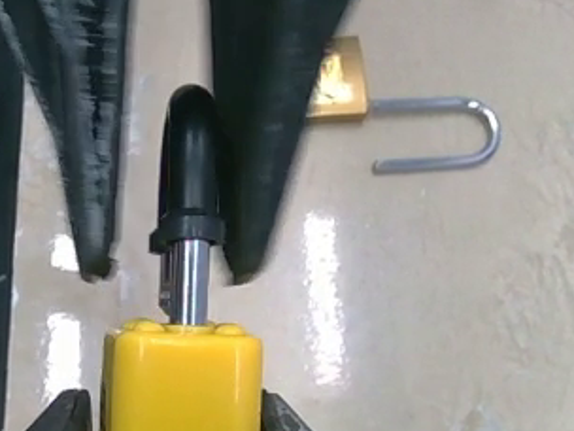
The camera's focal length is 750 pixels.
Operator: Can you tell me whether the spot at [255, 314] or the spot at [85, 12] is closer to the camera? Answer in a sentence.
Robot: That's the spot at [85, 12].
Operator: What's the range from the camera to the black shackle located at [189, 176]? Roughly is fine. Tell me briefly.
Robot: Close to 0.12m.
Operator: Please determine how far apart the spot at [176, 55] and the black shackle located at [189, 176] are. Roughly is fine. Answer in a sentence.
Robot: They're about 0.39m apart.
Operator: what is distance of the spot at [135, 184] to the camera
Roughly is fine. Answer in a sentence.
Robot: It's 0.46m away.
Operator: Check the photo: how much farther is the spot at [176, 55] than the spot at [165, 189]? Roughly is fine. Tell me briefly.
Robot: About 0.38m.
Operator: Estimate how far from the lens the spot at [68, 184] is. Roughly is fine. Answer in a sentence.
Robot: I'd say 0.11m.
Operator: Where along the depth axis is the spot at [25, 401], counting from the camera? Roughly is fine. Answer in a sentence.
Robot: I'd say 0.40m.
